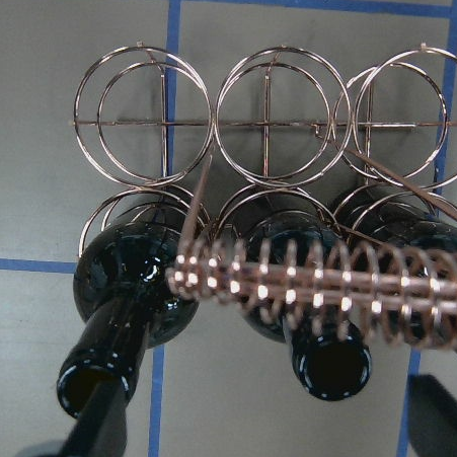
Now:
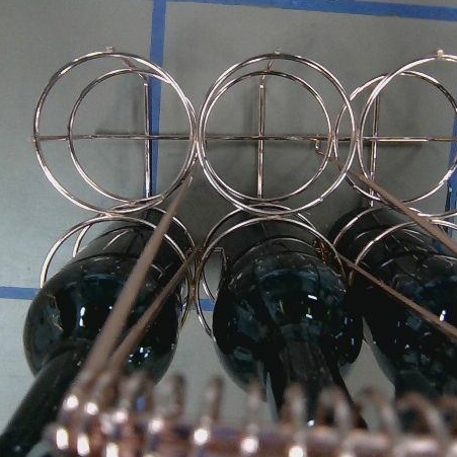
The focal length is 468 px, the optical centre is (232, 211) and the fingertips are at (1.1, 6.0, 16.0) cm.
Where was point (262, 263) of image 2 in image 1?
[272, 226]
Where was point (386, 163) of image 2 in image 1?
[379, 146]
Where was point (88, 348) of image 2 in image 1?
[132, 289]
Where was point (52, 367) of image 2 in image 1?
[102, 311]
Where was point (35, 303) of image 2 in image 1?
[83, 261]
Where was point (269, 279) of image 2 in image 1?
[278, 238]
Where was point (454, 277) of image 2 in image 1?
[436, 235]
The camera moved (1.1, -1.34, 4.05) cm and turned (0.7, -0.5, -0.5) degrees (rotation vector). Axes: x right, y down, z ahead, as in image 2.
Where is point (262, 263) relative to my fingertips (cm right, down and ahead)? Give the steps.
Match in image 1: (272, 226)
Lens distortion: small
Corrected for the turn = (272, 226) rotated by (-0.7, 0.5, 0.5) degrees = (276, 232)
Disparity in y = 232 − 263 = -31 px
Pixels from centre = 232 − 211 = 21 px
Depth = (focal length × move down − pixels from centre × move ahead) ÷ disparity = (468 × (-1.34) − 21 × 4.05) ÷ (-31) = (-627.12 − 85.05) ÷ (-31) = -712.17 ÷ (-31) = 23.0 cm
Right of the camera = (x − centre x) × depth ÷ focal length = (262 − 232) × 23.0 ÷ 468 = 1.5 cm
Down from the camera = (y − centre y) × depth ÷ focal length = (263 − 211) × 23.0 ÷ 468 = 2.6 cm
From the fingertips = (right, down, depth) − fingertips = (1.5, 2.6, 23.0) − (1.1, 6.0, 16.0) = (0.4, -3.4, 7.0) cm
Is that point where the fingertips would close? no
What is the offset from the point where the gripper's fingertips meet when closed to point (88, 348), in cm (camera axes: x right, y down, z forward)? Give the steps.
Match in image 1: (132, 289)
Lens distortion: small
Corrected for the turn = (132, 289) rotated by (-0.7, 0.5, 0.5) degrees = (135, 294)
Disparity in y = 294 − 348 = -54 px
Pixels from centre = 294 − 211 = 83 px
Depth = (focal length × move down − pixels from centre × move ahead) ÷ disparity = (468 × (-1.34) − 83 × 4.05) ÷ (-54) = (-627.12 − 336.15) ÷ (-54) = -963.27 ÷ (-54) = 17.8 cm
Right of the camera = (x − centre x) × depth ÷ focal length = (88 − 232) × 17.8 ÷ 468 = -5.5 cm
Down from the camera = (y − centre y) × depth ÷ focal length = (348 − 211) × 17.8 ÷ 468 = 5.2 cm
From the fingertips = (right, down, depth) − fingertips = (-5.5, 5.2, 17.8) − (1.1, 6.0, 16.0) = (-6.6, -0.8, 1.8) cm
Is that point where the fingertips would close? no
